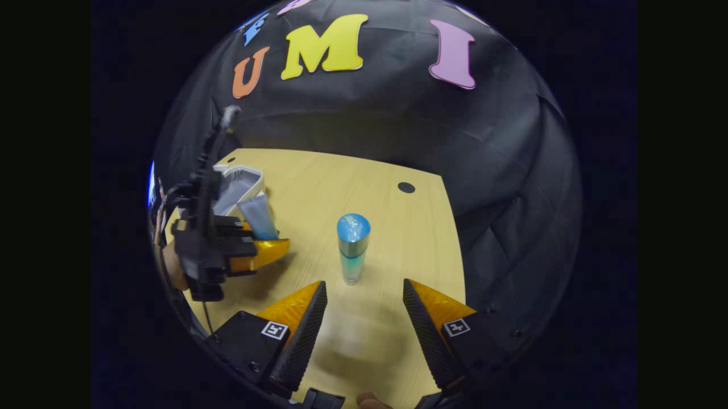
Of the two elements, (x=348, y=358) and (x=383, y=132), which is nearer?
(x=348, y=358)

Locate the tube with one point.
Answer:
(259, 216)

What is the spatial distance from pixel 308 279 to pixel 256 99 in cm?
80.0

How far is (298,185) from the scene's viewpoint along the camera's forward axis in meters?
0.533

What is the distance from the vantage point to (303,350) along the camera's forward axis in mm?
76

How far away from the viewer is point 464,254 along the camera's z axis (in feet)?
3.285

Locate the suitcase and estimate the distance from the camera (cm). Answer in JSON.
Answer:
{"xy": [239, 184], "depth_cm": 45.0}

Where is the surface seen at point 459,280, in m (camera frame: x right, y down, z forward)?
(0.209, 0.142, 0.338)

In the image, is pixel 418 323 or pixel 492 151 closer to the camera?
pixel 418 323

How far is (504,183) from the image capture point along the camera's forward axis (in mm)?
609

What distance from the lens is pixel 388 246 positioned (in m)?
0.392

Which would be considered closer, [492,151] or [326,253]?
[326,253]

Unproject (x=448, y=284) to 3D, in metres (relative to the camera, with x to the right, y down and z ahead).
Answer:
(0.180, 0.145, 0.332)

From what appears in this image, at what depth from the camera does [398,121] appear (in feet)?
1.776

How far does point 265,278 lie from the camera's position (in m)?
0.310

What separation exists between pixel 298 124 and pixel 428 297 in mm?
773

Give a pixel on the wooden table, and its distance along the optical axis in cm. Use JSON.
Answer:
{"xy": [364, 176], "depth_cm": 58.6}

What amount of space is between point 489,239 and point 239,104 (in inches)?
55.91

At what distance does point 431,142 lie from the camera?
22.60 inches

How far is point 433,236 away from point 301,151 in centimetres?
63.5
